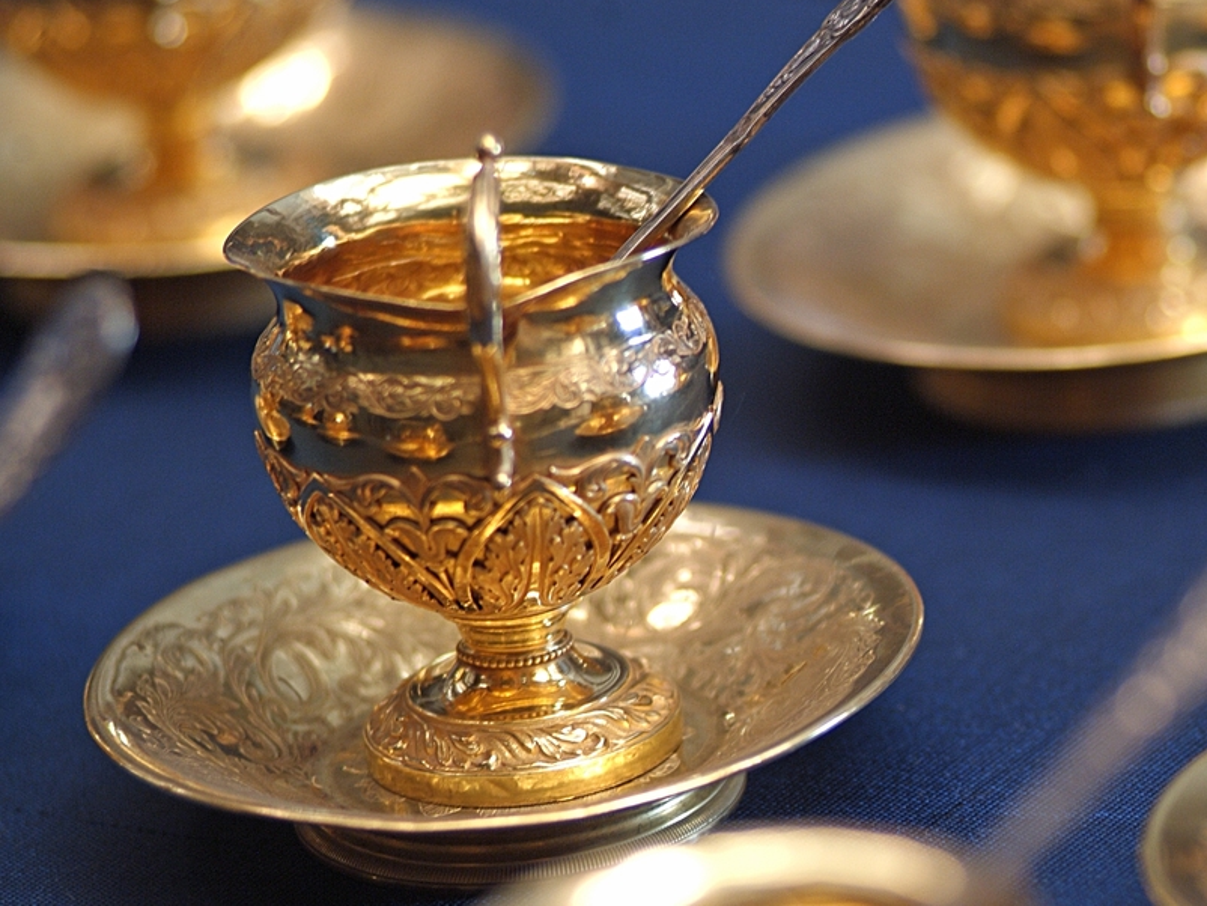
What distance separates the ornate gold cup @ (438, 474) from the camera?
About 545 millimeters from the camera.

dist the ornate gold cup @ (438, 474) to the cup rim @ (297, 205)?
Best guess: 66 millimeters.

Next: the spot at pixel (194, 538) or the spot at pixel (811, 616), which is closer to the camera?
The spot at pixel (811, 616) sits closer.

Tell me whether the spot at pixel (489, 486) is closer to the camera than the spot at pixel (682, 551). (Y/N)
Y

Is the cup rim @ (297, 205) less than 1000 millimeters away from where the picture was taken? (Y/N)
Y

